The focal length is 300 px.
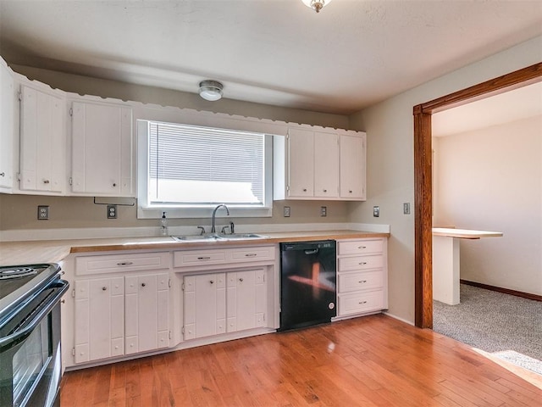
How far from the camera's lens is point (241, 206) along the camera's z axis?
132 inches

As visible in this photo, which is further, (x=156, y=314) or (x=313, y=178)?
(x=313, y=178)

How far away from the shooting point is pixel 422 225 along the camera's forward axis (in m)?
2.98

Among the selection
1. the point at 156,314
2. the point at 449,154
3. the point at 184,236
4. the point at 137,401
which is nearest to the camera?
the point at 137,401

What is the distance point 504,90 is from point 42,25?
3455mm

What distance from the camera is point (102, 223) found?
108 inches

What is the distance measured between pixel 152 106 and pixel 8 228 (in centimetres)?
155

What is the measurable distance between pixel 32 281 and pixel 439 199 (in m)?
5.69

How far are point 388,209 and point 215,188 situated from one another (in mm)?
1962

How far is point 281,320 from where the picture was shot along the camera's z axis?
283 centimetres

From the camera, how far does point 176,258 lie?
245cm

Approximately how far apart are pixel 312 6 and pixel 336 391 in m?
2.33

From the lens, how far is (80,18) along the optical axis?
1922 mm

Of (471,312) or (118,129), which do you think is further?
(471,312)

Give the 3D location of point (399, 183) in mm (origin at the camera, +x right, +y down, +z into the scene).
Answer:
(1404, -218, 3260)

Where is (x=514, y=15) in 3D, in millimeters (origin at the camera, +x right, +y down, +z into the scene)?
(1558, -1200, 1905)

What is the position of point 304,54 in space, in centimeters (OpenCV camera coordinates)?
(27, -119, 239)

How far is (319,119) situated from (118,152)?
2.44 metres

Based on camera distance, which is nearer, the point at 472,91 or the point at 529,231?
the point at 472,91

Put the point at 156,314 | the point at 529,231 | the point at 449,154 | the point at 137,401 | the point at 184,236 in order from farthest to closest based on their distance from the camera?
1. the point at 449,154
2. the point at 529,231
3. the point at 184,236
4. the point at 156,314
5. the point at 137,401

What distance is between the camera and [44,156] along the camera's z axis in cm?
224

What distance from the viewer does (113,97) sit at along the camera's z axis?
9.26 ft

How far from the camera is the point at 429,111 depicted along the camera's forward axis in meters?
2.98
